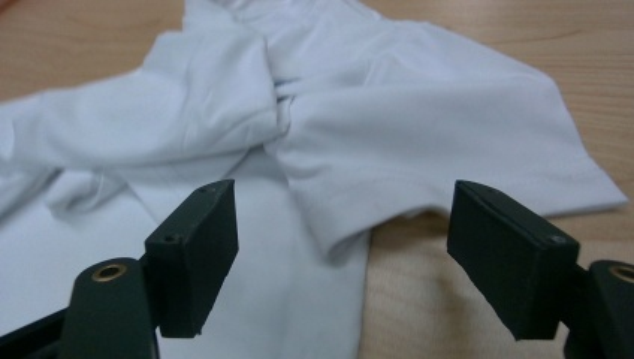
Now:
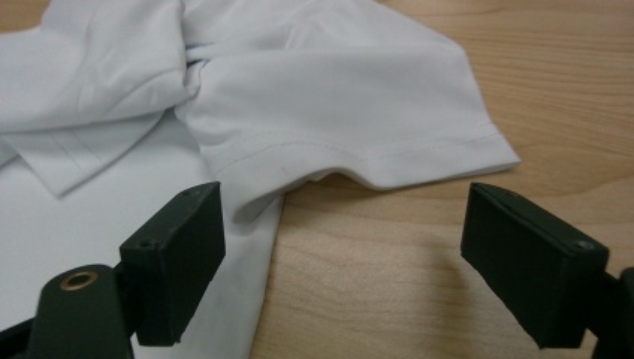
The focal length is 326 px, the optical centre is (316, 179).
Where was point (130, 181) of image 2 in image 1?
hidden
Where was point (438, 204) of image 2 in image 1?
hidden
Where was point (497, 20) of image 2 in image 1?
[575, 43]
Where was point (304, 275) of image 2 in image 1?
[394, 320]
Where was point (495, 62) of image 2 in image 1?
[578, 89]
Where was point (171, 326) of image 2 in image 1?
on the gripper
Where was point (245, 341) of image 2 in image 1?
out of view
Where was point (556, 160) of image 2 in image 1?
out of view
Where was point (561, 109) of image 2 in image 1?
out of view
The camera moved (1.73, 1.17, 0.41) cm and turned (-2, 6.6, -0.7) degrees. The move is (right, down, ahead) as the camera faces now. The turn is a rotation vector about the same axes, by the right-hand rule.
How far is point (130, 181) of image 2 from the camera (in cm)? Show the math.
In image 1: hidden, so can't triangulate
Depth ≈ 12.1 cm
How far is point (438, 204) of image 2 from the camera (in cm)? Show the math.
In image 1: hidden, so can't triangulate
Depth ≈ 12.3 cm
